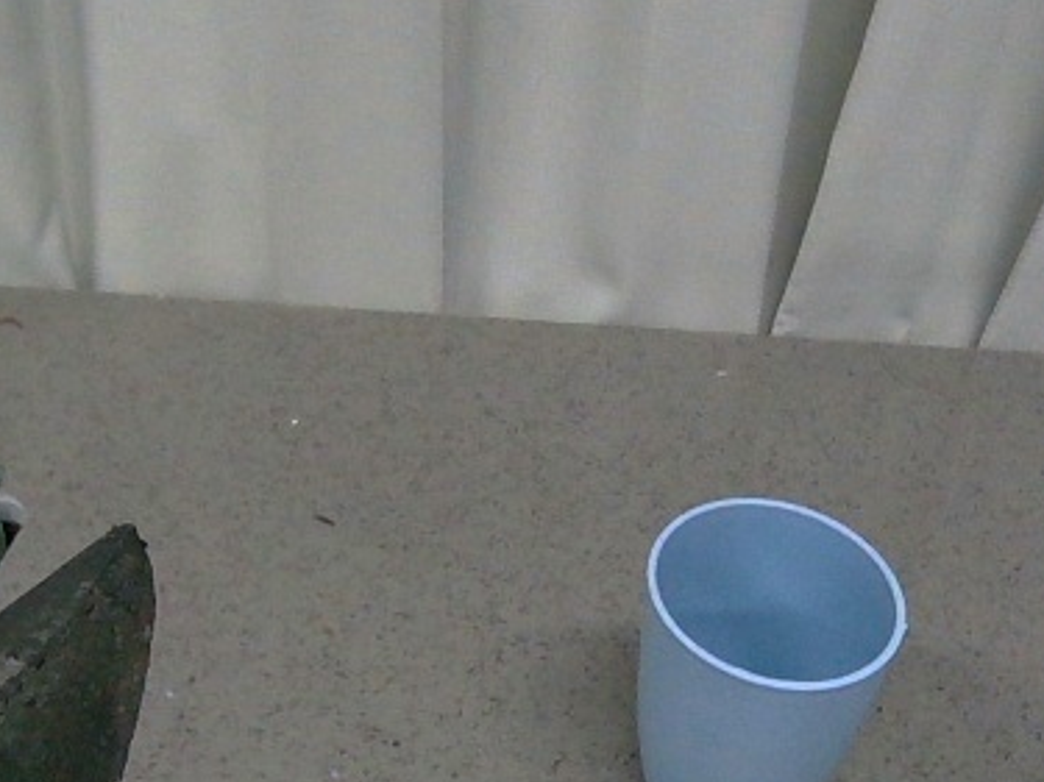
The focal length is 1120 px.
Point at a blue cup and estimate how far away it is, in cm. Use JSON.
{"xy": [775, 624], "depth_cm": 39.0}
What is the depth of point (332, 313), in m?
0.651
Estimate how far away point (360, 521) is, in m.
0.505
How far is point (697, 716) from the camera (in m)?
0.331
